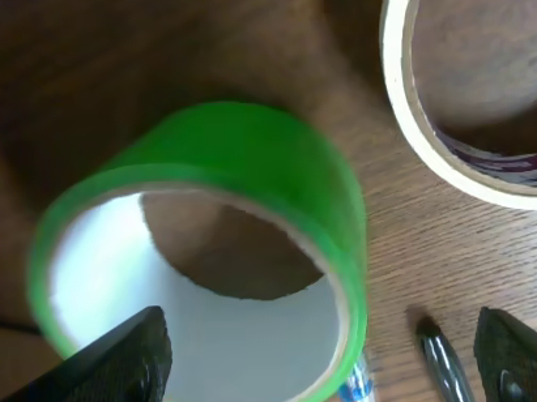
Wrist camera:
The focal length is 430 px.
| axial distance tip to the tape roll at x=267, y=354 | 33 mm |
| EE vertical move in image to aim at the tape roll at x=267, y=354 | down |
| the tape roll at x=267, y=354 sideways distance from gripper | 20 mm to the left |
